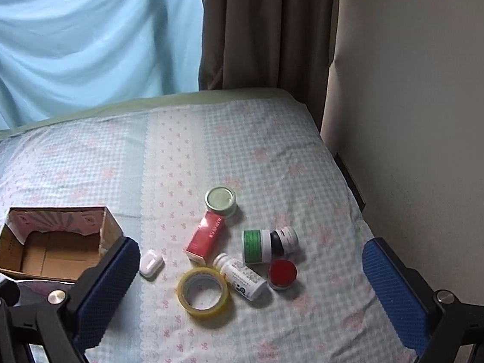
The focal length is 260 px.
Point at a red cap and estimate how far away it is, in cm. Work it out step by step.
Location: (282, 273)
Endpoints: (267, 274), (297, 274)
Size in pixels = 297 - 267 = 30 px
True size ~ 5.4 cm
Distance from the camera = focal length * true size / size in pixels = 260 * 5.4 / 30 = 46.8 cm
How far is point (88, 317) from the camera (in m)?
0.064
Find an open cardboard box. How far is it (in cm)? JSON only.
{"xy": [56, 249], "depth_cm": 48.5}
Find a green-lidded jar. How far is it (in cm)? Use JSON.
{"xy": [222, 200], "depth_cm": 56.2}
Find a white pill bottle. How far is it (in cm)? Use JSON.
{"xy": [243, 277], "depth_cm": 44.1}
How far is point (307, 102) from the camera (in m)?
0.974
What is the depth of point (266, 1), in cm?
72.0
